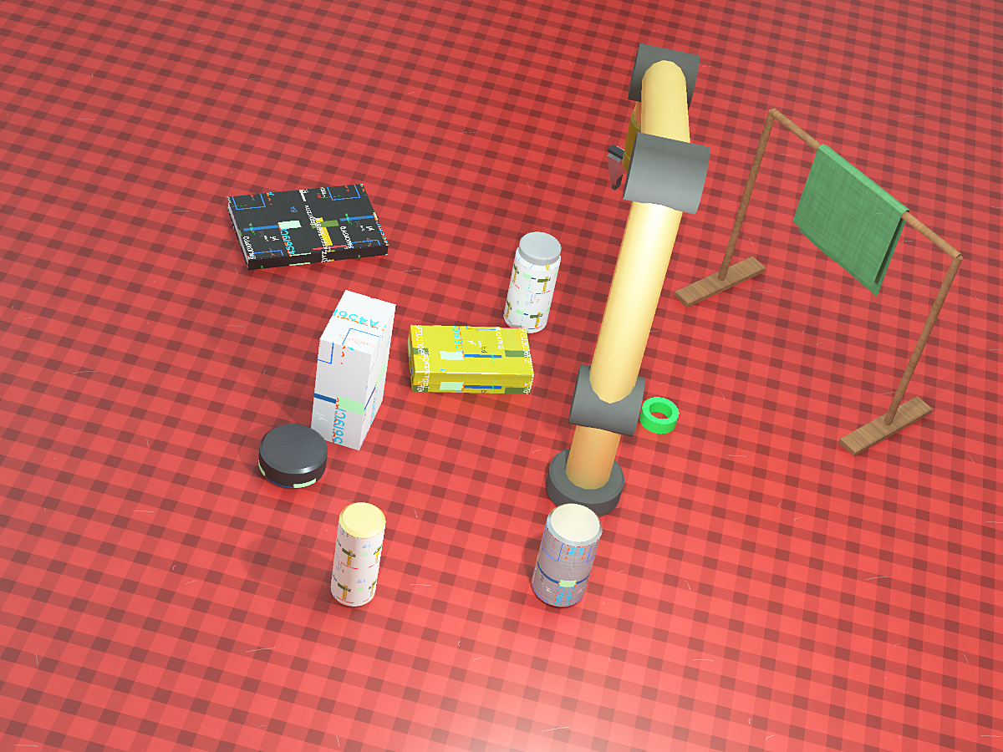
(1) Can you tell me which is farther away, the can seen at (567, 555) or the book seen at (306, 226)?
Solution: The book.
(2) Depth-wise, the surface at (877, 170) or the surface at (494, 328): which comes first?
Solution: The surface at (494, 328).
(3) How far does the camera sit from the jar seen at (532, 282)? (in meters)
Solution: 2.40 meters.
